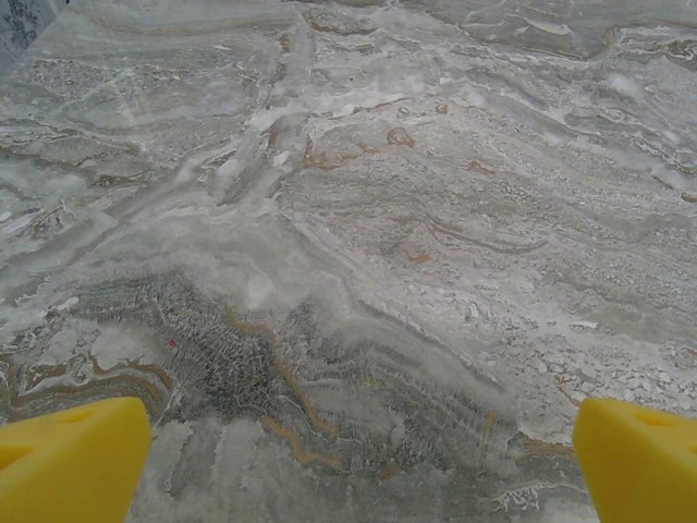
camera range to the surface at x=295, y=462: 13.2 centimetres
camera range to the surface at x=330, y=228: 18.6 centimetres
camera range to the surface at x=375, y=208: 19.2 centimetres
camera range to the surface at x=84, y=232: 18.5 centimetres
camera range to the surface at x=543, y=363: 15.1 centimetres
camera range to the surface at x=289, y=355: 15.2 centimetres
